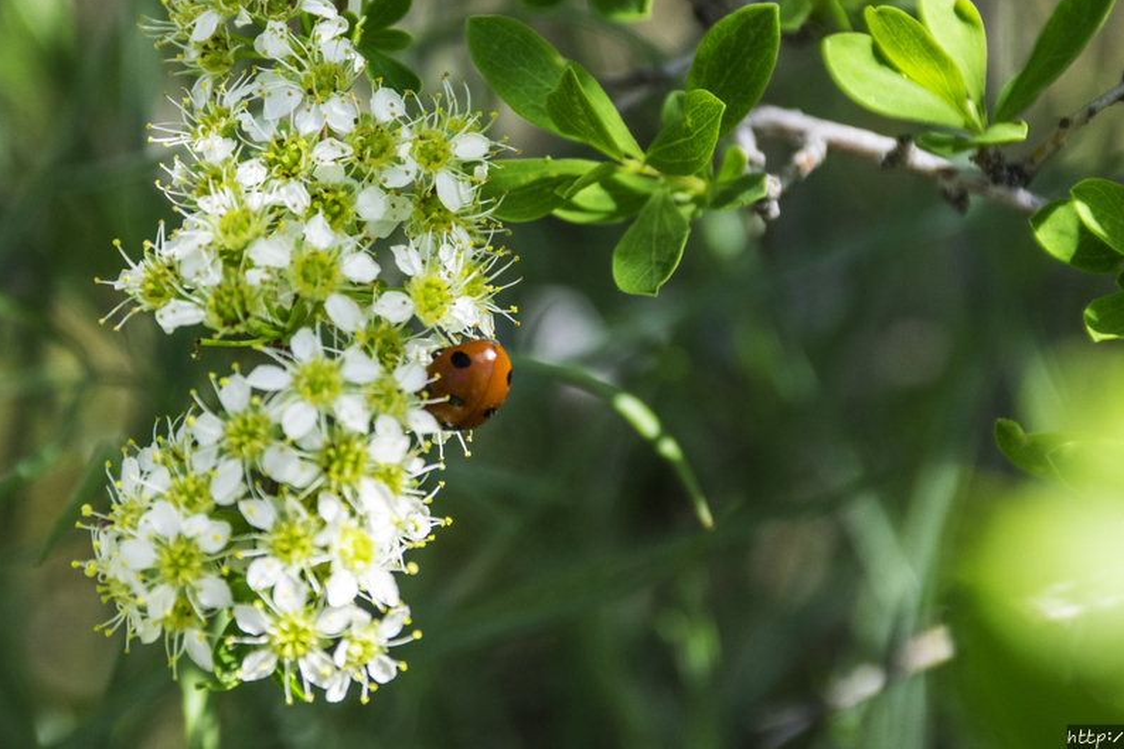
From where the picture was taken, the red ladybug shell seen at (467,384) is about 7.5 centimeters away.
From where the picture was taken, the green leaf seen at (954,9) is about 7.3 centimeters away.
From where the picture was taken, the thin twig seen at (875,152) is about 8.3 centimeters away.
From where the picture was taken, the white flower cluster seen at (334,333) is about 7.0 centimeters away.
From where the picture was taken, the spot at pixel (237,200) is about 6.9 centimeters away.
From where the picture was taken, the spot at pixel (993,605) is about 4.5 centimeters away.
